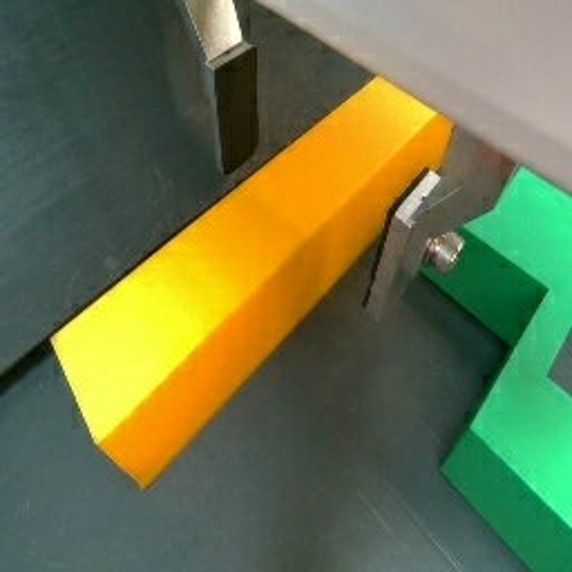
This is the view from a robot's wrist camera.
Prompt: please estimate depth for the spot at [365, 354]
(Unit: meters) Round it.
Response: 0.15 m

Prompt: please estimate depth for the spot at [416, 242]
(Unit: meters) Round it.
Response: 0.11 m

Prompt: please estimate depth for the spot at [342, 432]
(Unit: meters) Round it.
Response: 0.13 m

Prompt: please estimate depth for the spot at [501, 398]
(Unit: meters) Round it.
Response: 0.10 m

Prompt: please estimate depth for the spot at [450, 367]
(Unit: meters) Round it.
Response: 0.14 m

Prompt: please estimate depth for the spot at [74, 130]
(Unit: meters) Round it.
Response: 0.15 m

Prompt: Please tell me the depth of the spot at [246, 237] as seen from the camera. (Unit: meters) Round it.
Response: 0.13 m

